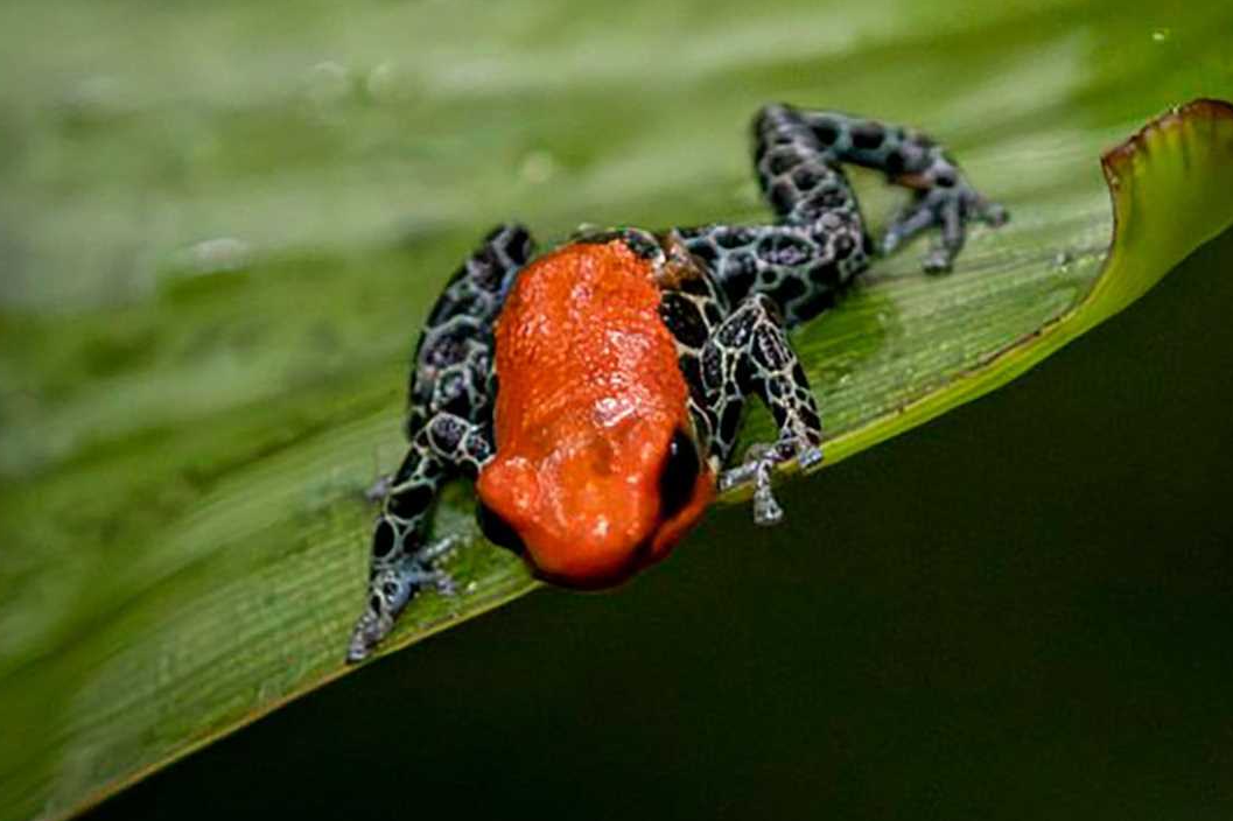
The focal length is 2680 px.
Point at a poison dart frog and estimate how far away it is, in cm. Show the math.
Pixel: (640, 364)
Endpoints: (350, 637), (940, 148)
Size in the image = √((940 − 350)² + (637 − 148)²) = 766 px
True size ≈ 2.0 cm
Distance from the camera = focal length × true size ÷ size in the image = 2680 × 2.0 ÷ 766 = 7.0 cm
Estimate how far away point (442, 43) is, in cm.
6.7
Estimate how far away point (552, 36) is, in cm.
6.7
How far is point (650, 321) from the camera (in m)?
0.072
